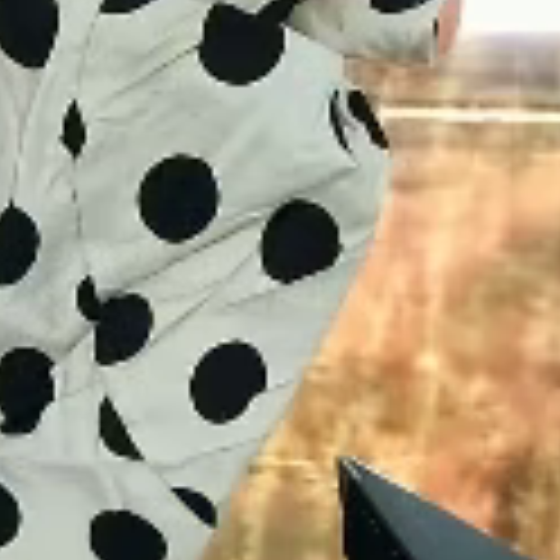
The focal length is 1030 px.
How far away from the viewer does the spot at <480, 255> sit (cm)? Answer in JSON.
Answer: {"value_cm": 39.1}
What's the z-distance of the spot at <97, 151> from the camera (cm)? Answer in JSON.
Answer: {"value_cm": 32.9}
How far do you reckon the spot at <480, 255> is from the spot at <42, 173> (cm)? Answer in JSON.
Answer: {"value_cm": 16.3}
